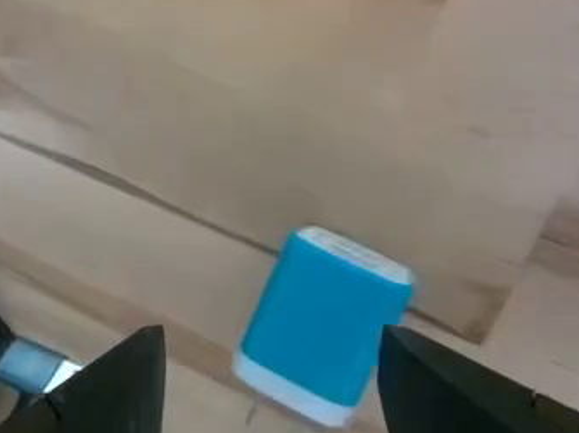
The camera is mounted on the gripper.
(1) Tell me the sideways offset of the blue charger cube relative to the end effector.
Solution: Right by 1.7 centimeters
(2) How far forward is the blue charger cube, measured from the fingertips along where the gripper points?
(a) 0.8 centimeters (b) 1.3 centimeters (c) 2.2 centimeters (d) 3.7 centimeters
Solution: d
